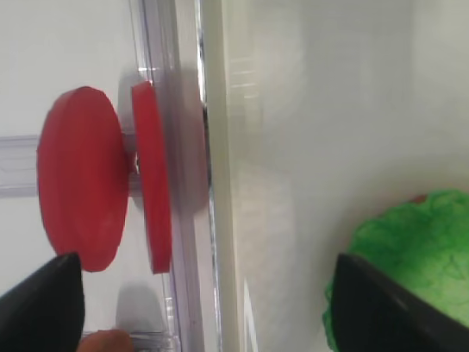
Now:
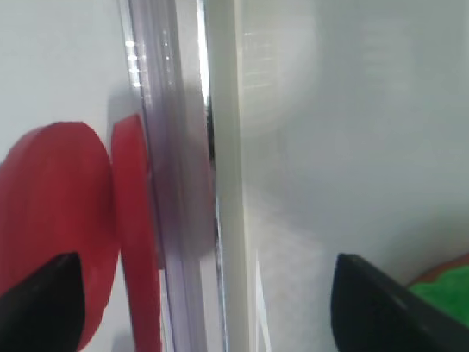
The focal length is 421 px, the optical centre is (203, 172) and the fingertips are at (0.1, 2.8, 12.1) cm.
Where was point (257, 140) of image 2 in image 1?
[242, 118]
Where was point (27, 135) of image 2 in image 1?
[64, 95]
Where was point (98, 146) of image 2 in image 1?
[113, 114]
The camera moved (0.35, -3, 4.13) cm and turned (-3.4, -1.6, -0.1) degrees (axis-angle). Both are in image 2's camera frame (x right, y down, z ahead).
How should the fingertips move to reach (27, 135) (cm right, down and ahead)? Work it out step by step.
Match in image 1: (64, 95)
Lens distortion: small
With the camera's turn undone = (64, 95) rotated by (3.4, 1.6, 0.1) degrees = (75, 69)
Parallax in y = 69 - 135 = -66 px
Pixels from centre = 69 - 172 = -103 px
Depth = (focal length * move down - pixels from centre * move ahead) / parallax = (421 * (-3) - (-103) * 4.13) / (-66) = (-1263 - (-425.39)) / (-66) = -837.61 / (-66) = 12.7 cm
Right of the camera = (x - centre x) * depth / focal length = (27 - 203) * 12.7 / 421 = -5.3 cm
Down from the camera = (y - centre y) * depth / focal length = (135 - 172) * 12.7 / 421 = -1.1 cm
Offset = (right, down, depth) - fingertips = (-5.3, -1.1, 12.7) - (0.1, 2.8, 12.1) = (-5.4, -3.9, 0.6) cm
Is that point where the fingertips would close? no
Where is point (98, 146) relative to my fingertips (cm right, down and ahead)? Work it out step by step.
Match in image 1: (113, 114)
Lens distortion: small
With the camera's turn undone = (113, 114) rotated by (3.4, 1.6, 0.1) degrees = (125, 89)
Parallax in y = 89 - 146 = -57 px
Pixels from centre = 89 - 172 = -83 px
Depth = (focal length * move down - pixels from centre * move ahead) / parallax = (421 * (-3) - (-83) * 4.13) / (-57) = (-1263 - (-342.79)) / (-57) = -920.21 / (-57) = 16.1 cm
Right of the camera = (x - centre x) * depth / focal length = (98 - 203) * 16.1 / 421 = -4.0 cm
Down from the camera = (y - centre y) * depth / focal length = (146 - 172) * 16.1 / 421 = -1.0 cm
Offset = (right, down, depth) - fingertips = (-4.0, -1.0, 16.1) - (0.1, 2.8, 12.1) = (-4.1, -3.8, 4.0) cm
Is that point where the fingertips would close? no
